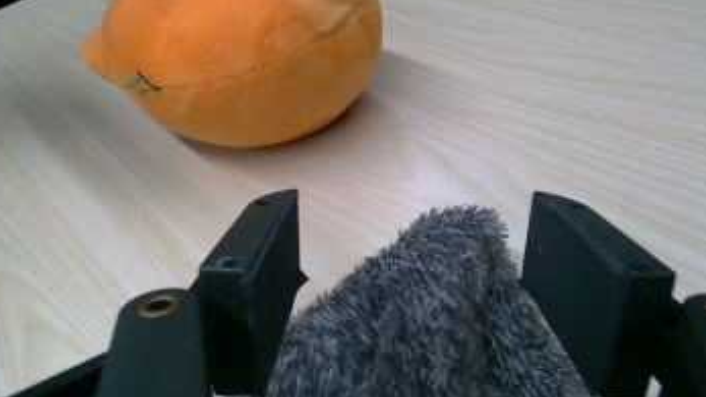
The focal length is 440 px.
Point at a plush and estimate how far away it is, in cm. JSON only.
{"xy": [237, 37], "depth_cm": 18.7}
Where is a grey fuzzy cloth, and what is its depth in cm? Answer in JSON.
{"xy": [422, 351], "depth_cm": 11.3}
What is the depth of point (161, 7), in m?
0.191
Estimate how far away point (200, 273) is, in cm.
7.0
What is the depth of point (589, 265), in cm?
7.7
